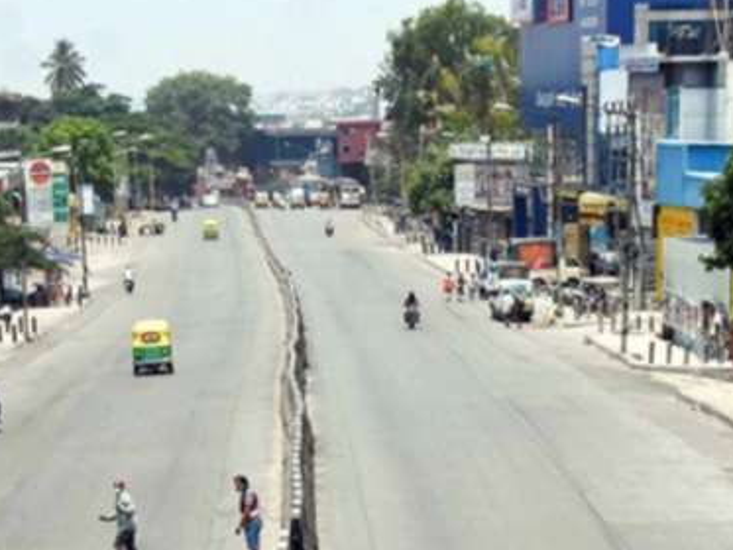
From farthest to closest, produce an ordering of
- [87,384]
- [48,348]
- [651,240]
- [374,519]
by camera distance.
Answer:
1. [651,240]
2. [48,348]
3. [87,384]
4. [374,519]

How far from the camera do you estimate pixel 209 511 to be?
88.1 feet

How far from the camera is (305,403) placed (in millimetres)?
39279

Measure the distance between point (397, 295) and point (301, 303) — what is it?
22.2 feet

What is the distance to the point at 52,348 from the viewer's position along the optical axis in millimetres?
59200

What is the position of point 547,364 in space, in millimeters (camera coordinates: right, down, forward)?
(5807, 2877, 50488)

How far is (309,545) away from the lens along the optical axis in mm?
22829

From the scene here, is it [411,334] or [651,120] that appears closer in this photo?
[411,334]

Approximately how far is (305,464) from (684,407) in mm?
15169

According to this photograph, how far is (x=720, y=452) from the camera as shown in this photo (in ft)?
108

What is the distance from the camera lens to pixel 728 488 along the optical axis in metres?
28.9

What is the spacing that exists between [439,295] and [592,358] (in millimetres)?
27279

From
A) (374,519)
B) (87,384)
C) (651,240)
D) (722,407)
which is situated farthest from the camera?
(651,240)

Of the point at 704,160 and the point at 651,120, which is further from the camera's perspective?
the point at 651,120

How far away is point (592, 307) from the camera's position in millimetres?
68657

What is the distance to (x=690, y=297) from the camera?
54.9m

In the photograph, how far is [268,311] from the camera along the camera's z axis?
7040 cm

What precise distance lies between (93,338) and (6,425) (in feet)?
78.4

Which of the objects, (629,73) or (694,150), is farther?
(629,73)

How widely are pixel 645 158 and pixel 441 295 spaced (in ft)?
40.0

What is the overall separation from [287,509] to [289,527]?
327 centimetres

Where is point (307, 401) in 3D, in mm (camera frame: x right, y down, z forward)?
(-1529, 3288, 40591)

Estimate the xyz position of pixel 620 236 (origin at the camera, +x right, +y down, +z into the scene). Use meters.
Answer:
(12.79, -1.93, 79.57)
